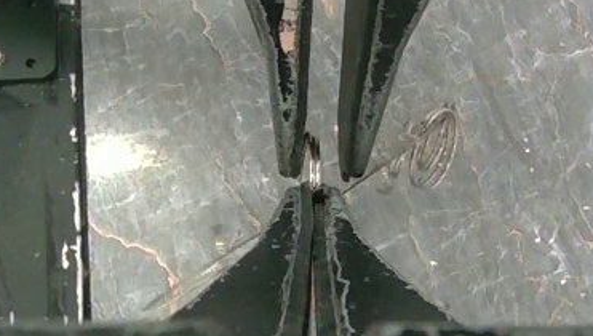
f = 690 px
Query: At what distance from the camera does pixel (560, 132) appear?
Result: about 473 millimetres
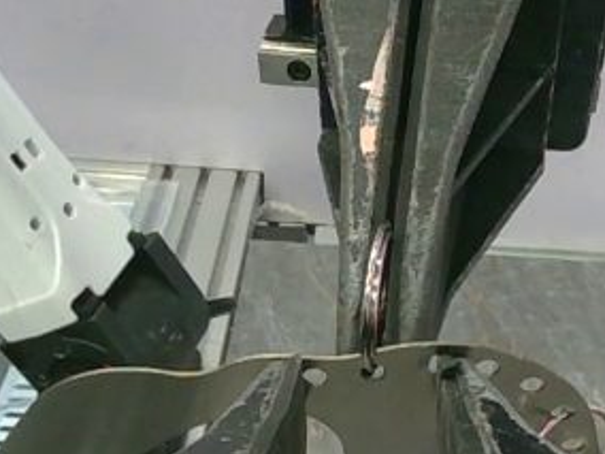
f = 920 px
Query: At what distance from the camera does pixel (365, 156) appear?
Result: about 157 millimetres
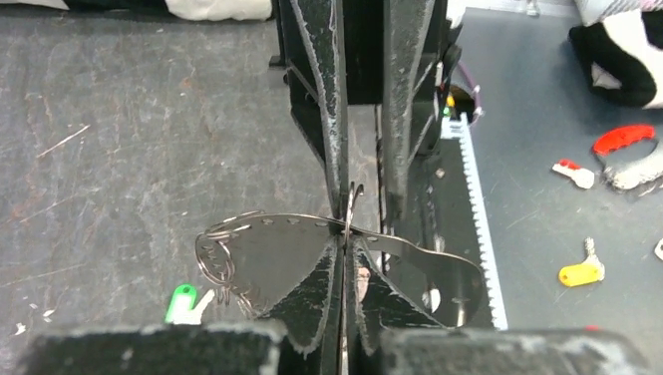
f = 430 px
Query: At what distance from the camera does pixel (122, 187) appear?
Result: about 510 millimetres
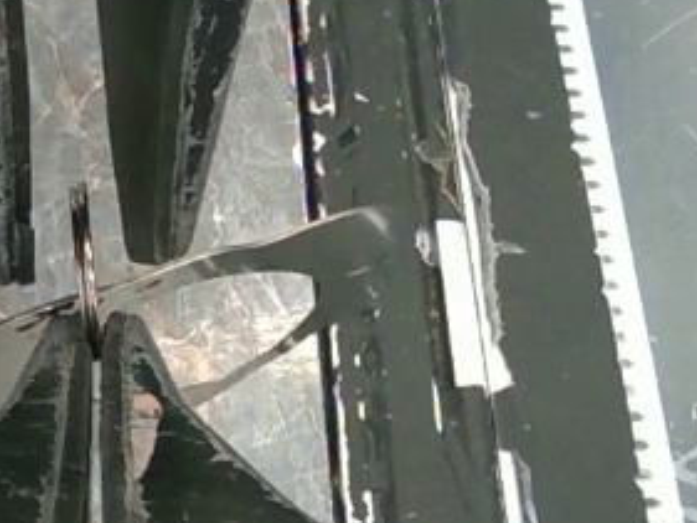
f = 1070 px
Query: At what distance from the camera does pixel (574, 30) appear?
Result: about 506 millimetres
